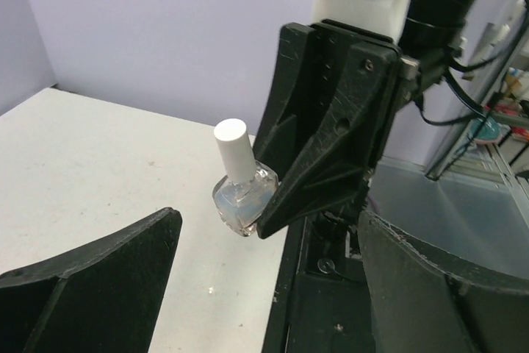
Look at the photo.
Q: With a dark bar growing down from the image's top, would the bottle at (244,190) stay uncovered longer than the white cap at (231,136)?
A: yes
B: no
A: A
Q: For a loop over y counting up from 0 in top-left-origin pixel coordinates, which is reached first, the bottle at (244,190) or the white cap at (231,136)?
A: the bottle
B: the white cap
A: B
